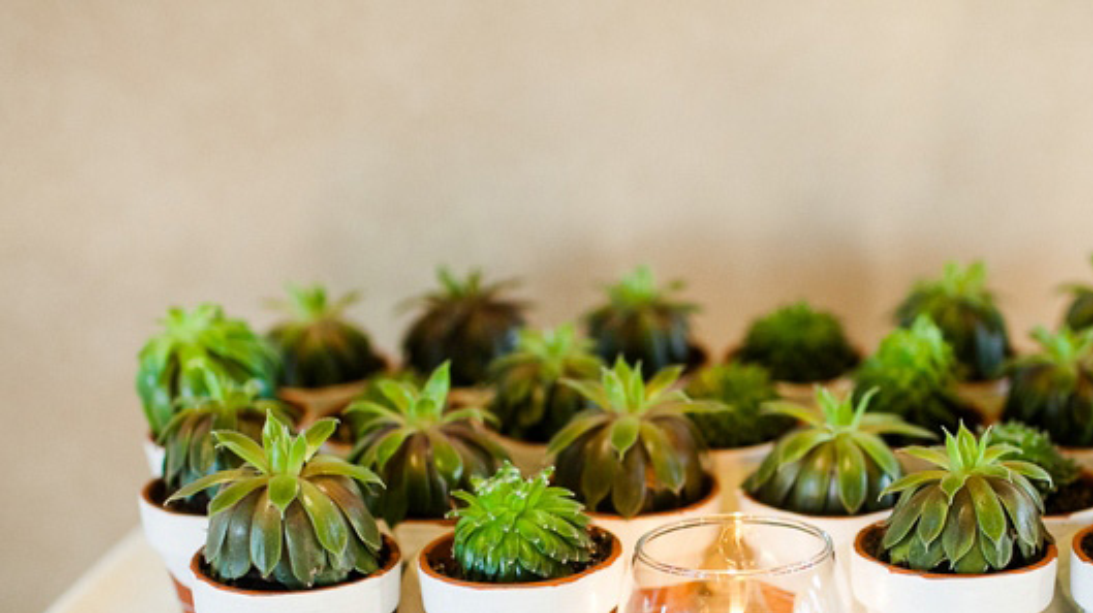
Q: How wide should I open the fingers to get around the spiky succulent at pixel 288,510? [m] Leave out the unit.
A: 0.056
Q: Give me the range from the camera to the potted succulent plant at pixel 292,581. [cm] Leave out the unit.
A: 59.5
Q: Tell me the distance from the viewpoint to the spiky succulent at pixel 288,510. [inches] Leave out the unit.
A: 23.3
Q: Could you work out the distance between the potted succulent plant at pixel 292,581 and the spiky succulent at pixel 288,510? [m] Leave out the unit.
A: 0.020
